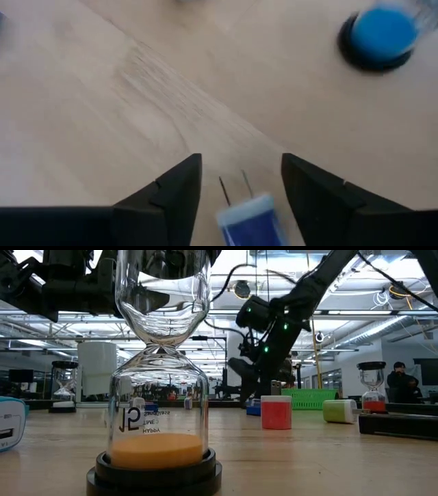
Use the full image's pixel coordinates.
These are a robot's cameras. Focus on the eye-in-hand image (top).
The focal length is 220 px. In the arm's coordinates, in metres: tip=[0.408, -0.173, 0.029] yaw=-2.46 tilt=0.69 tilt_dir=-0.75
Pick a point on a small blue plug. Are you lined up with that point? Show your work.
Small blue plug: pixel (249, 218)
Where the gripper would land if lowered vertically: (242, 168)
Gap right in the picture ≈ 0.004 m
Gap up in the picture ≈ -0.027 m
Picture right, in the arm's axes = (cos(yaw), sin(yaw)) = (cos(-2.46), sin(-2.46)) = (-0.777, -0.630)
Picture up, in the arm's axes = (-sin(yaw), cos(yaw)) = (0.630, -0.777)
Move = gap right × picture right + gap up × picture up = 0.004 × (-0.777, -0.630) + (-0.027) × (0.630, -0.777) = (-0.020, 0.018) m
New position = tip + move = (0.408, -0.173) + (-0.020, 0.018) = (0.388, -0.155) m
Distance to move = √((-0.020)² + 0.018²) = 0.027 m
Lined up (within 0.02 m)? 0.027 ≥ 0.02, so no
